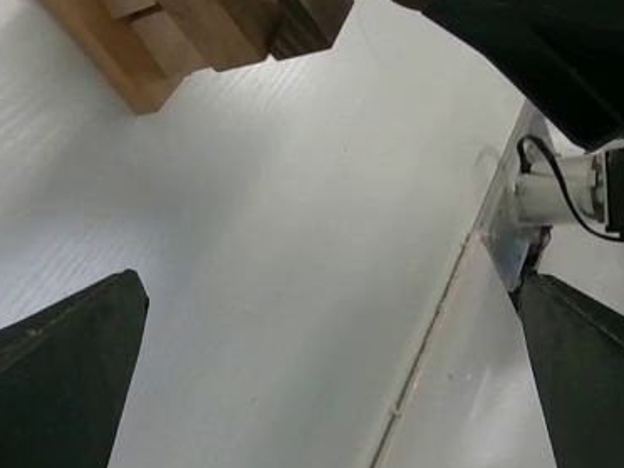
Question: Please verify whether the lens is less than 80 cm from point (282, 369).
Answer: yes

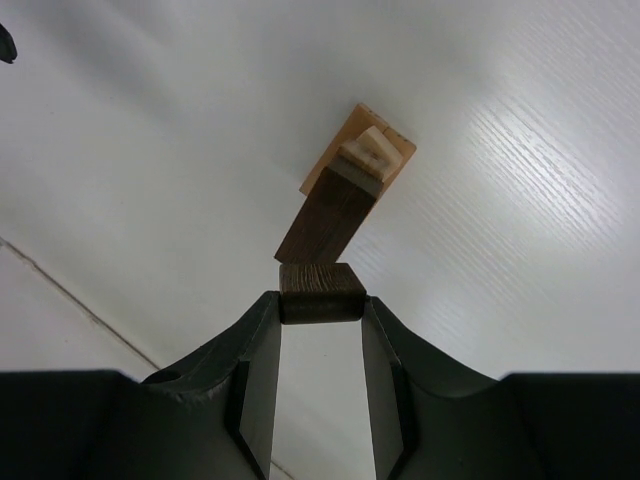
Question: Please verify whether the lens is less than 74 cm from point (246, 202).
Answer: yes

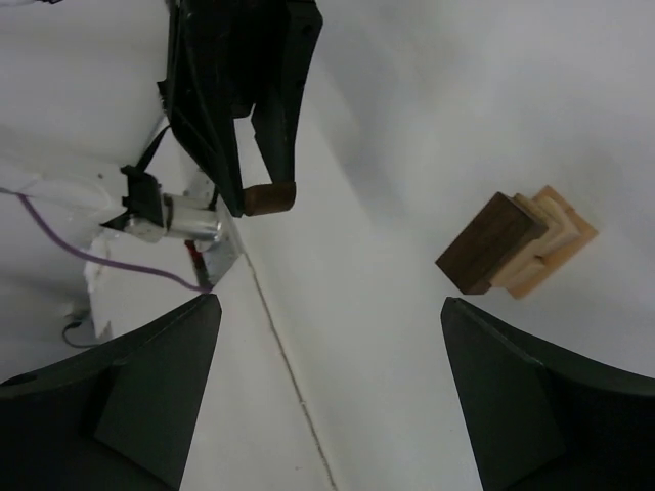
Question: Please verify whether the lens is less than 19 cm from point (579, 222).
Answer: no

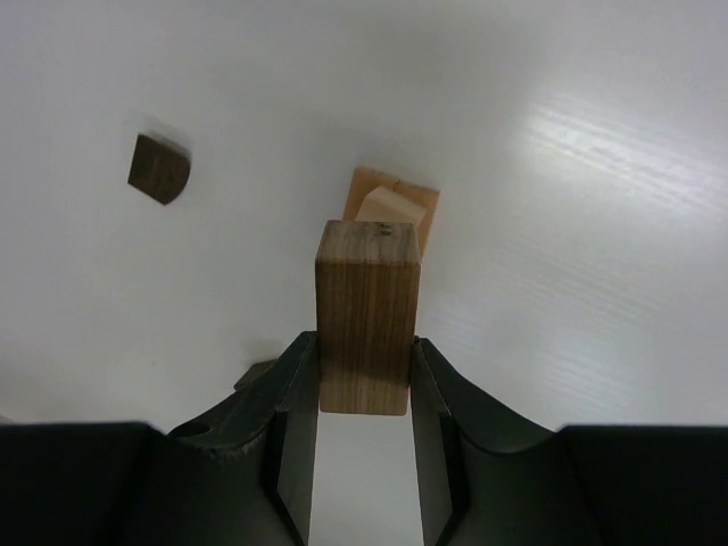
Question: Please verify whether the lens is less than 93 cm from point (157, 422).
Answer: yes

